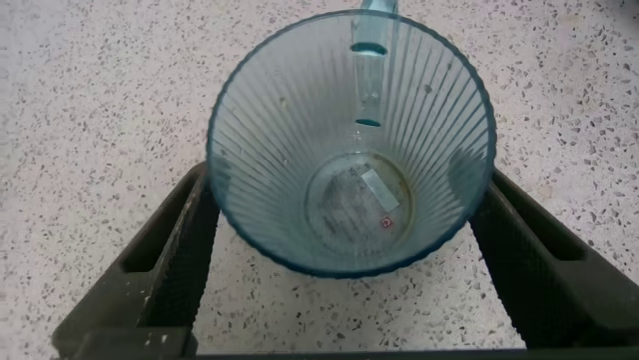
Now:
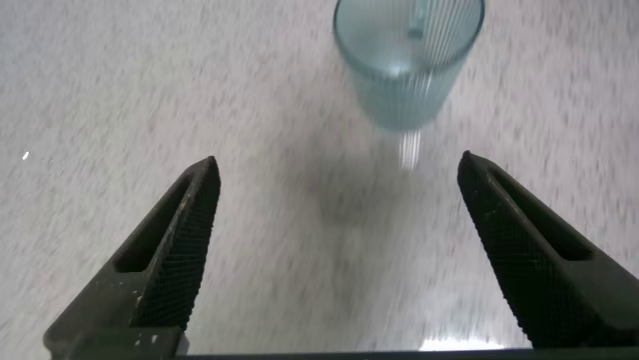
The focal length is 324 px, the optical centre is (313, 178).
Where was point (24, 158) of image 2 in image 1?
out of view
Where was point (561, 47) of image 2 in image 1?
[578, 169]
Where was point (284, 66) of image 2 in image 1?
[192, 141]
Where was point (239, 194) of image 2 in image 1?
hidden
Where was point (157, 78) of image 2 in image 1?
[24, 132]
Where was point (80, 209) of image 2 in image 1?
out of view
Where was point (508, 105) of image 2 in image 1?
hidden
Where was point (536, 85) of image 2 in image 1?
hidden
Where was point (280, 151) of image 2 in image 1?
hidden
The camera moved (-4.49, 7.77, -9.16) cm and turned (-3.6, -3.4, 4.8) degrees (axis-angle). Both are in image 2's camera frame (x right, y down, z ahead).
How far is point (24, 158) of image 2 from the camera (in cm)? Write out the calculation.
Same point in image 1: out of view, so can't triangulate
Depth by eye ≈ 38.3 cm
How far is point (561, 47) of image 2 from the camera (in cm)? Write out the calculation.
Same point in image 1: (578, 169)
Lens distortion: small
Without the rotation = (578, 169) rotated by (3.6, 3.4, -4.8) degrees = (611, 123)
Shift in y = 123 - 47 = 76 px
Pixels from centre = 123 - 178 = -55 px
Depth = (focal length * move down - pixels from centre * move ahead) / shift = (324 * 7.77 - (-55) * (-9.16)) / 76 = (2517.48 - 503.8) / 76 = 2013.68 / 76 = 26.5 cm
